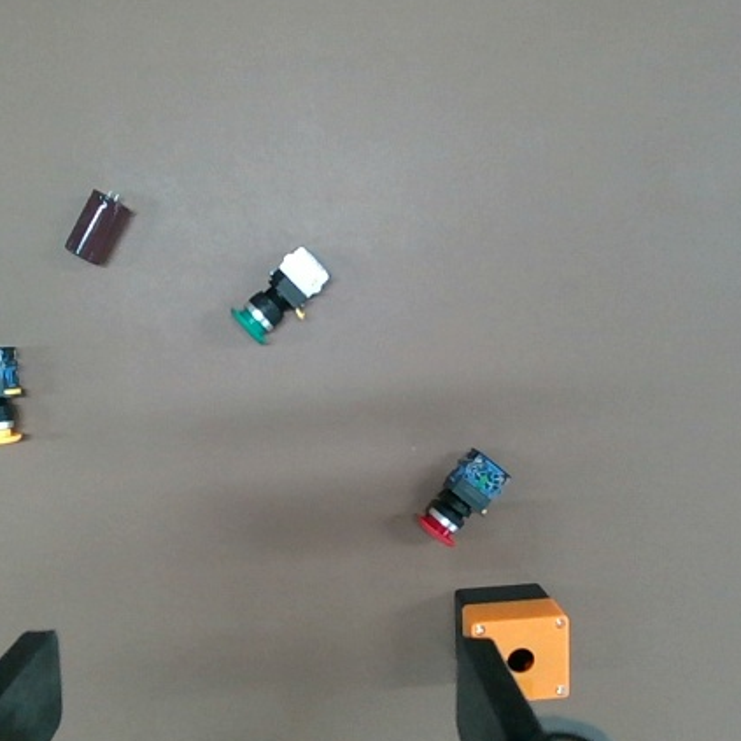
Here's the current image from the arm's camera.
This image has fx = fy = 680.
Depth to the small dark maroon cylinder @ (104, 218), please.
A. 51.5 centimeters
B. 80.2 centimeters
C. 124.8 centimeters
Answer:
A
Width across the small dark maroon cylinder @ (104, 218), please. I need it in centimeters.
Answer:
3.3 centimeters
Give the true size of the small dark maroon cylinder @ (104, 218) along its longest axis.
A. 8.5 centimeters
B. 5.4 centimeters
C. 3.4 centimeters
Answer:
B
